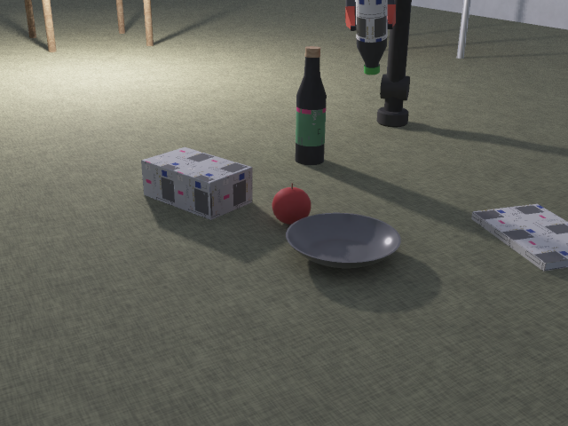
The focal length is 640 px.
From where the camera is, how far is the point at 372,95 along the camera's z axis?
1.884 metres

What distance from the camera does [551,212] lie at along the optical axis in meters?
1.056

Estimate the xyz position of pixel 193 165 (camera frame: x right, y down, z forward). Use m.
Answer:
(-0.155, -0.081, 1.091)

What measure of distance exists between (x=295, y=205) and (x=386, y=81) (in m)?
0.670

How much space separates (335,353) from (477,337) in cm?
17.5

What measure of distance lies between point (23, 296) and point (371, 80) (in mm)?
1507

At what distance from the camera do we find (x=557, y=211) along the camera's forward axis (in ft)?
3.591

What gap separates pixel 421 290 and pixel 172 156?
0.519 m

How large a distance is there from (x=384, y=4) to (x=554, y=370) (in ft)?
2.250

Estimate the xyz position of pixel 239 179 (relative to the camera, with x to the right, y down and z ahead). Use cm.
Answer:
(-7.5, -5.6, 107.0)

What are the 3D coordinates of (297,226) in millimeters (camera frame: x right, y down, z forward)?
(21, 21, 964)

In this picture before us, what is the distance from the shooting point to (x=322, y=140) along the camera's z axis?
4.237ft

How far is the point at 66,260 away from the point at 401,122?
3.064 ft

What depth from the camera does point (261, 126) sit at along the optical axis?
5.107ft

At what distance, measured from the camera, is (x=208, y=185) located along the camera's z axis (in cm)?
102.1

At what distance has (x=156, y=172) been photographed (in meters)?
1.095

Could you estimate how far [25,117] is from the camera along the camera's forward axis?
1592 millimetres

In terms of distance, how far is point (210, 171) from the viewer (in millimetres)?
1064

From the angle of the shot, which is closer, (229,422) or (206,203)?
(229,422)
